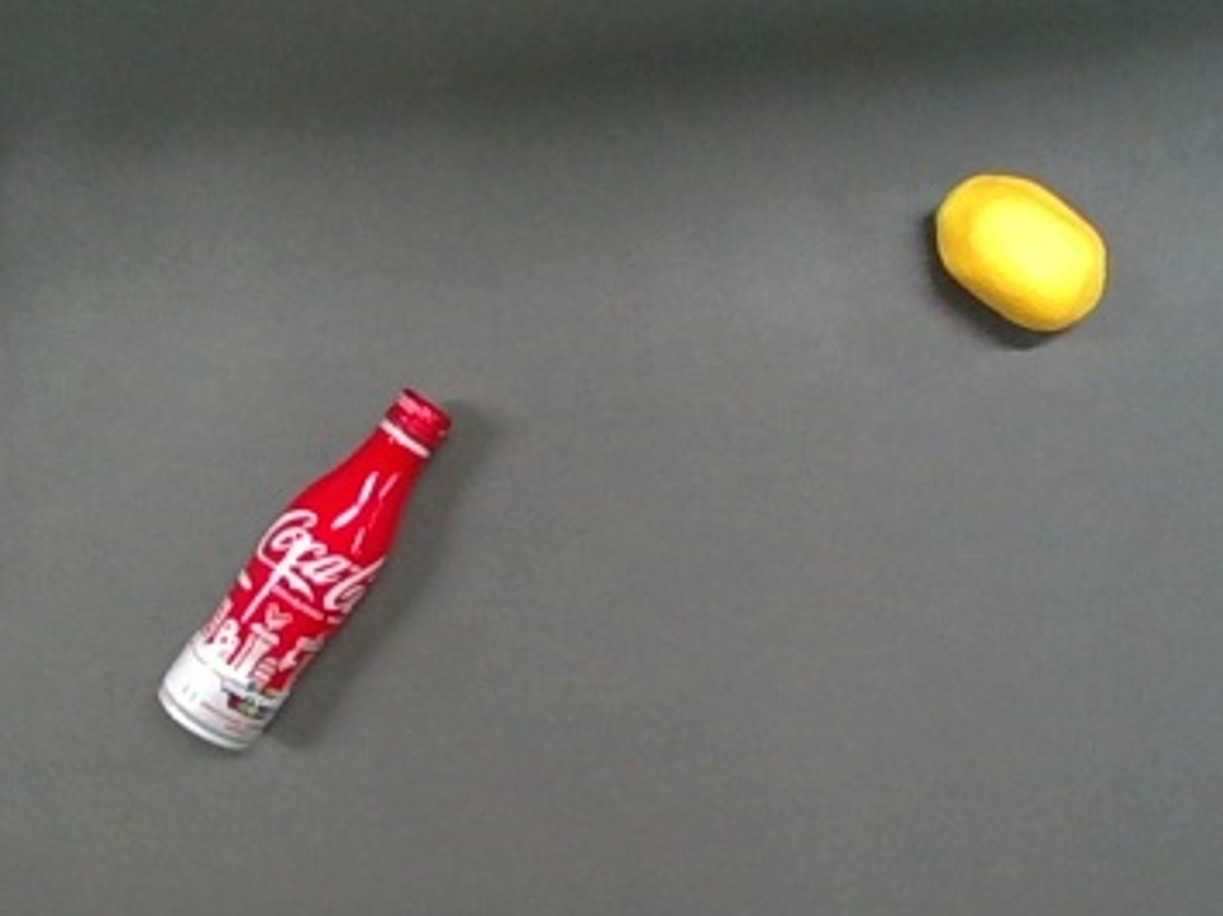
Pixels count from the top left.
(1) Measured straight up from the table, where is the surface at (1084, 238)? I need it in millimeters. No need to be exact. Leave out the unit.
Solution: 28
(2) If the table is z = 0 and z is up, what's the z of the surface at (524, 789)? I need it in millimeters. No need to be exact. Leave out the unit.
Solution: 0
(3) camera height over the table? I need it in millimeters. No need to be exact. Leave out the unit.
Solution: 646
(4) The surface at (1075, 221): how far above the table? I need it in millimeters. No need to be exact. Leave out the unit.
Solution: 23
